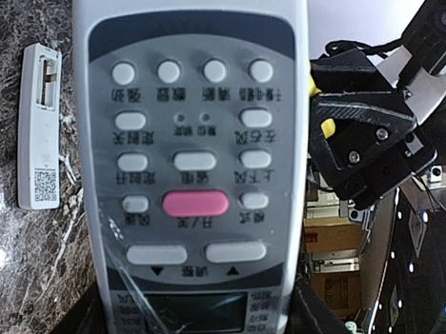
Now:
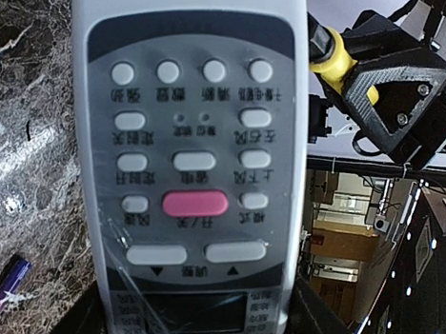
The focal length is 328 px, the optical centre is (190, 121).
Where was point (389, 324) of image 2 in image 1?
[400, 303]
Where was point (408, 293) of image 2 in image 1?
[411, 269]
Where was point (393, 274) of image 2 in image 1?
[392, 255]
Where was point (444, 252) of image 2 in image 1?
[437, 223]
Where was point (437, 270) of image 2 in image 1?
[435, 241]
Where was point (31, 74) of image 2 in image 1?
out of view
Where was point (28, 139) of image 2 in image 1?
out of view
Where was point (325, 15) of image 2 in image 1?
hidden
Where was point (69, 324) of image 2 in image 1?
on the gripper
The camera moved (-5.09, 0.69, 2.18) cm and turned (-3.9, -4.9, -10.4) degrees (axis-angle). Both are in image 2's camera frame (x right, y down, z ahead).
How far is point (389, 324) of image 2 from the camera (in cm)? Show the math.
Same point in image 1: (400, 303)
Lens distortion: too large to triangulate
Depth ≈ 428.3 cm
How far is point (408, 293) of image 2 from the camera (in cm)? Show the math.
Same point in image 1: (411, 269)
Lens distortion: too large to triangulate
Depth ≈ 419.0 cm
